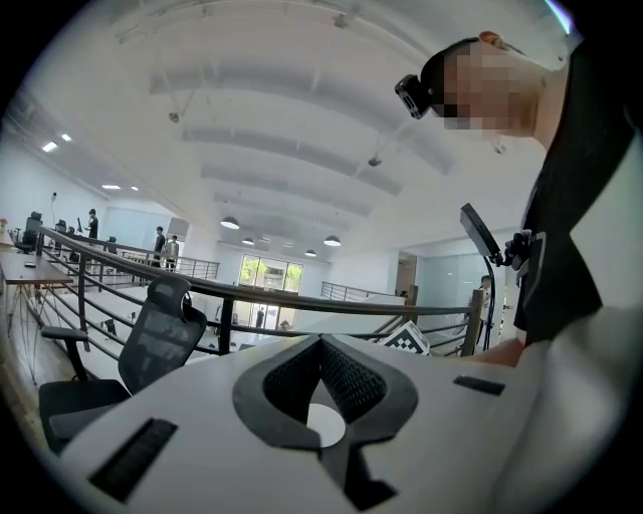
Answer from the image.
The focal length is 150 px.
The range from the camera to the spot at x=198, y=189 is 3.79 meters.
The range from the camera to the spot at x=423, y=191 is 2.99 meters.
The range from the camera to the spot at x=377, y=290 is 4.38 meters.
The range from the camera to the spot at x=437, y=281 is 4.10 meters.
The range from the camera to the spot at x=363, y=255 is 5.22 meters.
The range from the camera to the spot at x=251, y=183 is 4.10 meters.
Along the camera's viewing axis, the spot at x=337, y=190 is 4.29 meters out.
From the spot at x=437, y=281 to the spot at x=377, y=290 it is 2.02 meters.
